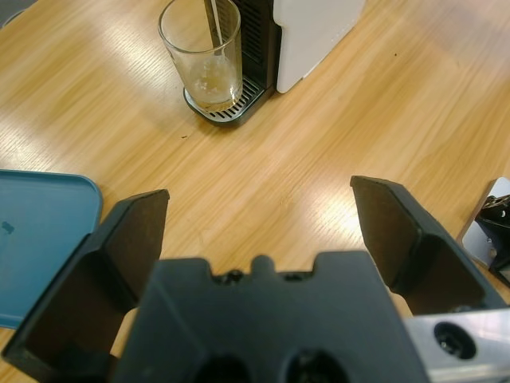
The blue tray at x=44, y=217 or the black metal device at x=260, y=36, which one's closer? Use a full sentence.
Weighing the black metal device at x=260, y=36 against the blue tray at x=44, y=217 for camera distance, the nearer is the black metal device.
